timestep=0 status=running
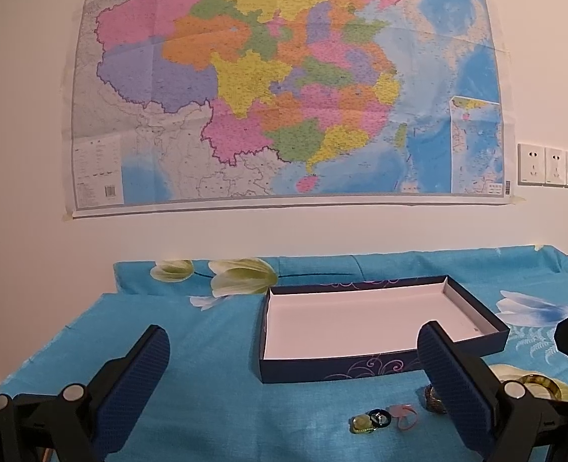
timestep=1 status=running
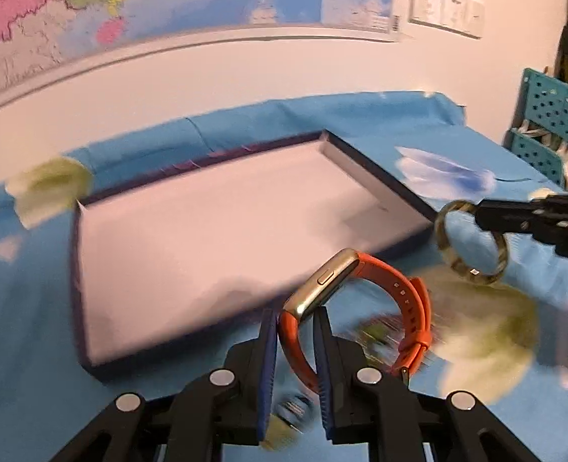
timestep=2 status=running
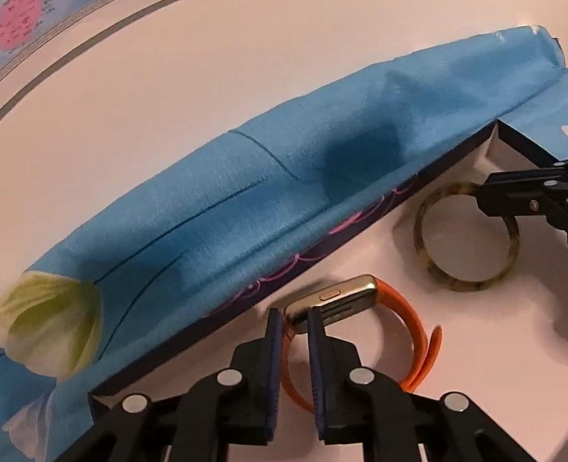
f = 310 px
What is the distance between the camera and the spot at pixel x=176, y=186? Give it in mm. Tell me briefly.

Its depth is about 179 mm.

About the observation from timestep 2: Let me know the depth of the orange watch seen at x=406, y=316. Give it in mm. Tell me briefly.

Roughly 124 mm from the viewpoint.

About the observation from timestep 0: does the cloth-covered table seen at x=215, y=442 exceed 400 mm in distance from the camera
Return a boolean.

false

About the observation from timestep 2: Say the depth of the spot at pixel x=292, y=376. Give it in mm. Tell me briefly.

It's about 133 mm away.

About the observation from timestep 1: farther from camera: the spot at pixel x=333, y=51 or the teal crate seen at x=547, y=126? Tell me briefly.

The teal crate seen at x=547, y=126, I'd say.

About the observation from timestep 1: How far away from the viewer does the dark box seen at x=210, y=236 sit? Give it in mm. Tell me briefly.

The camera is 265 mm from the dark box seen at x=210, y=236.

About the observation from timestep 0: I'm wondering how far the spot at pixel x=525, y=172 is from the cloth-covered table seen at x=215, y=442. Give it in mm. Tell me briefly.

Best guess: 712 mm.

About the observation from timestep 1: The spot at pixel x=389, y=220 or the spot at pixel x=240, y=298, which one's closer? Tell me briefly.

The spot at pixel x=240, y=298 is closer.

